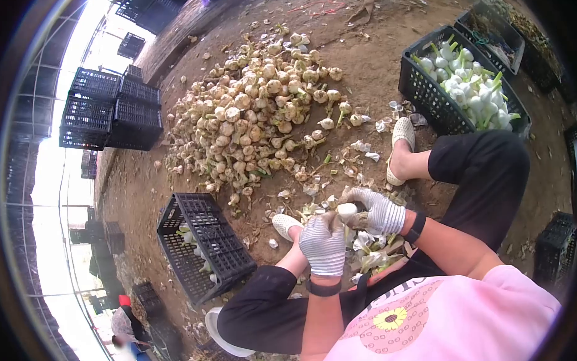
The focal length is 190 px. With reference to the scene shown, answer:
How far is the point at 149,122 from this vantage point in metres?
1.084

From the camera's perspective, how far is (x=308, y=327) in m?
0.296

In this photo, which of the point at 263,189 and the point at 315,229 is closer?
the point at 315,229

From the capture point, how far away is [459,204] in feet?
0.862

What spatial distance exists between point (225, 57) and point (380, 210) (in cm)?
117.0

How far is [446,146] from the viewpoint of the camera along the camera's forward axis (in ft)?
1.041

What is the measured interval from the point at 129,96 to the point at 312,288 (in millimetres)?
1654

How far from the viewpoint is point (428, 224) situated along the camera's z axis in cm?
27.2

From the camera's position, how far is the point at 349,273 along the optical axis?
0.619 meters

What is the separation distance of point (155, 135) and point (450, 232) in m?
1.675

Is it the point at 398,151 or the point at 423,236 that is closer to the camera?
the point at 423,236

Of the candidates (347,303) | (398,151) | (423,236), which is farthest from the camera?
(398,151)

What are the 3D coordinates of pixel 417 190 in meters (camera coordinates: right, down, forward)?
(0.440, 0.034, 0.549)

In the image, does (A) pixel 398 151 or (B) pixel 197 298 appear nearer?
(A) pixel 398 151

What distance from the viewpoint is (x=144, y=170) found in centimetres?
133.1

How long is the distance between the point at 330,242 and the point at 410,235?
0.504 ft

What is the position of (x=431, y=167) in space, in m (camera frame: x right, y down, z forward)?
(0.343, -0.033, 0.368)

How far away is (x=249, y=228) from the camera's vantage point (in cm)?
80.1

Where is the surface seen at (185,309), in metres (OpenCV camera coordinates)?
(-0.781, 0.957, 1.037)

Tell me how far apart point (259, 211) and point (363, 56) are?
0.807m

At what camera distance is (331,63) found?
691mm

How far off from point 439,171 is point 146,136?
1670mm

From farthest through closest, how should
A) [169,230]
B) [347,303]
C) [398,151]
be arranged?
1. [169,230]
2. [398,151]
3. [347,303]
